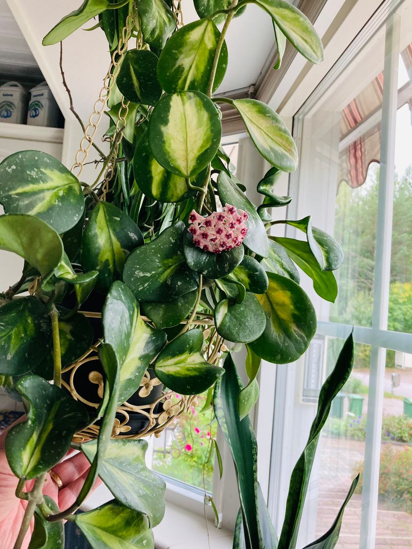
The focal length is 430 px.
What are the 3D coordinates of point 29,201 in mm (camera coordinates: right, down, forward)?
(-118, -49, 288)

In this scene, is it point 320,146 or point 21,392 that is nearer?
point 21,392

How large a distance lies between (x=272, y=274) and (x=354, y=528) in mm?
565

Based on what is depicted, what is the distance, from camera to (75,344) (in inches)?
13.4

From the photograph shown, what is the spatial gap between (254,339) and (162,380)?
0.26ft

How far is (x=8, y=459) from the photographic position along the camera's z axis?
24 cm

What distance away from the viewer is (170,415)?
1.48 ft

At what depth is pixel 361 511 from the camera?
700 millimetres

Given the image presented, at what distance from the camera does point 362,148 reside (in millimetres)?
807

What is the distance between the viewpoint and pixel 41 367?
13.5 inches

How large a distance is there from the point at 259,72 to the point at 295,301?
2.81ft

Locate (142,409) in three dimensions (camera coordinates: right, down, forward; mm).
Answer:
(-61, 131, 422)

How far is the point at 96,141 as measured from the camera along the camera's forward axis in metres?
1.60

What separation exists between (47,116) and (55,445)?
5.64 feet

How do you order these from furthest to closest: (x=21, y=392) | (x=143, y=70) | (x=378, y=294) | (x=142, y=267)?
1. (x=378, y=294)
2. (x=143, y=70)
3. (x=142, y=267)
4. (x=21, y=392)

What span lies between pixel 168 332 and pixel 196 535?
1.04 metres

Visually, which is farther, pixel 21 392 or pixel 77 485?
pixel 77 485

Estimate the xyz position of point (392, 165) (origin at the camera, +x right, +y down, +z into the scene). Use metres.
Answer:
(0.30, -0.18, 0.70)

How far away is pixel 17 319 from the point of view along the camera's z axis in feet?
1.01

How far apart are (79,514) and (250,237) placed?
22cm

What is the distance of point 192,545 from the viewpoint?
1.11 meters

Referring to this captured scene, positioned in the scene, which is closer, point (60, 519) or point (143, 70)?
point (60, 519)

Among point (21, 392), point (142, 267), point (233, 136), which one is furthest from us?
point (233, 136)
